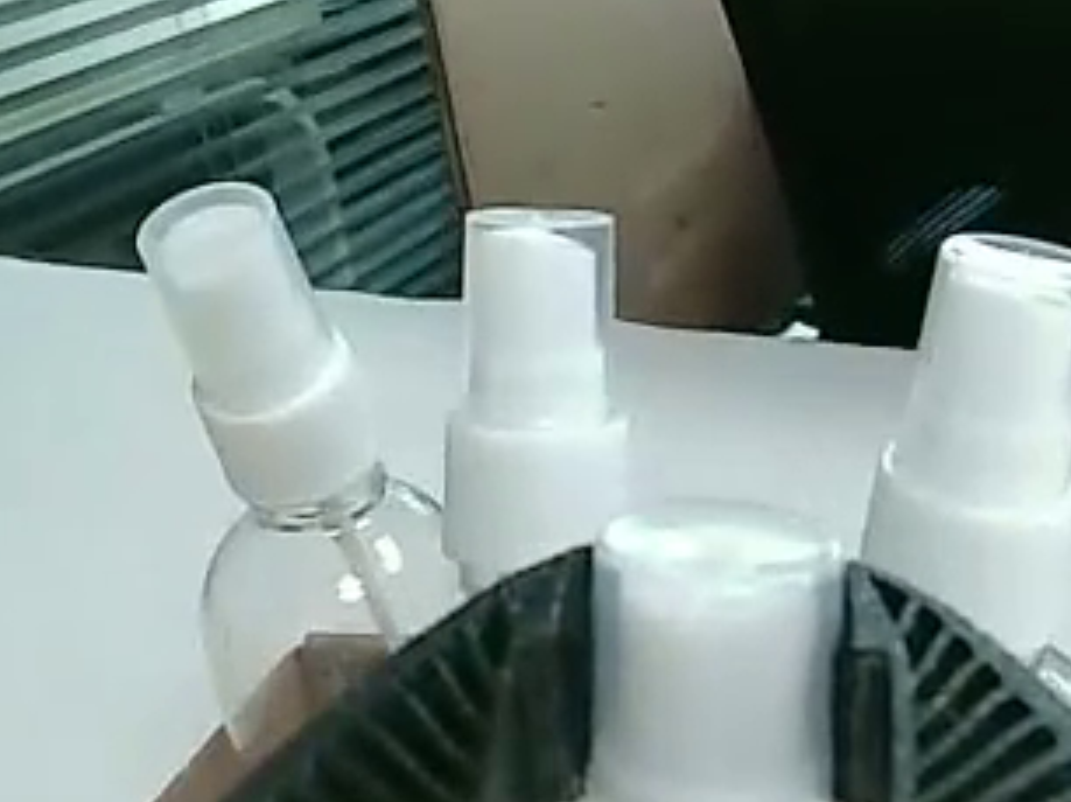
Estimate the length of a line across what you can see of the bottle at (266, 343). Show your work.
Physical span ~ 6.5 cm
Edges: (229, 184), (334, 630)
Apparent span = sqrt((334 - 229)**2 + (630 - 184)**2) = 458 px
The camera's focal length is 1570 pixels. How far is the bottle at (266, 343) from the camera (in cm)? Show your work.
Distance = focal length * physical span / apparent span = 1570 * 6.5 / 458 = 22.3 cm
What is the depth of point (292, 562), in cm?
22.2
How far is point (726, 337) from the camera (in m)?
0.591
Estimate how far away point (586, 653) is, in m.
0.134
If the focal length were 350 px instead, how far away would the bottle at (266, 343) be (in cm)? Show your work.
Distance = focal length * physical span / apparent span = 350 * 6.5 / 458 = 5.0 cm
